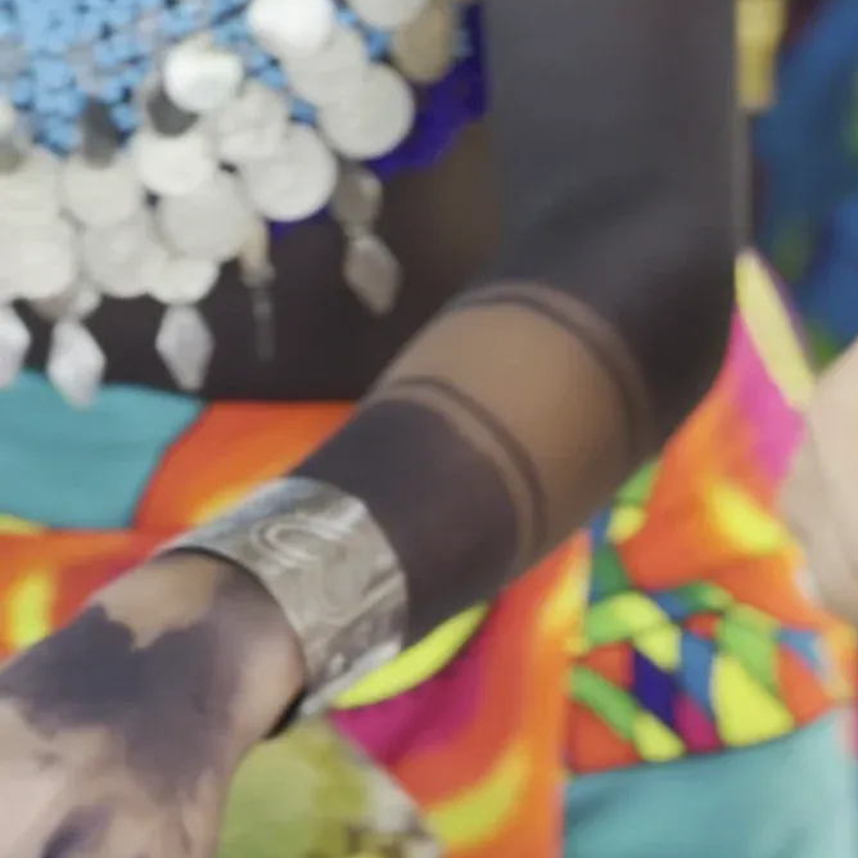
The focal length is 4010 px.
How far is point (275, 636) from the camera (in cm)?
122.8
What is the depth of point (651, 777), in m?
1.451
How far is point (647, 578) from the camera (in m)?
1.433
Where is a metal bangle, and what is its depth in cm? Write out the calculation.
Position in the image: (316, 578)
Edges: (251, 495), (385, 663)
Span in pixels = √((385 - 251)² + (663 - 495)²) = 215 px
Physical span ≈ 6.7 cm
Distance = focal length × physical span / span in pixels = 4010 × 6.7 / 215 = 125.0 cm
